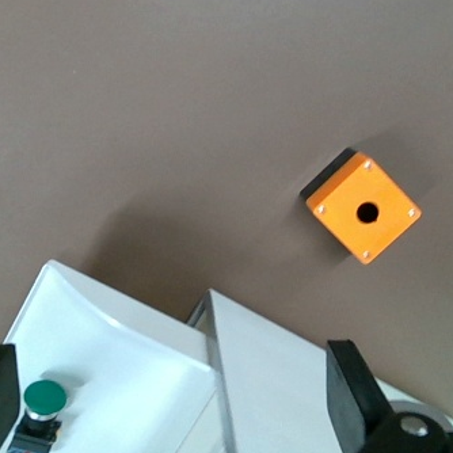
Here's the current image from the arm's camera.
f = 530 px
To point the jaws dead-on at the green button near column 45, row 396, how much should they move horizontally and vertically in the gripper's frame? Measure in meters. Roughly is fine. left by 0.13, then down by 0.19
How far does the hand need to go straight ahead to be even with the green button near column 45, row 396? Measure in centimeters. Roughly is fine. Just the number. 29
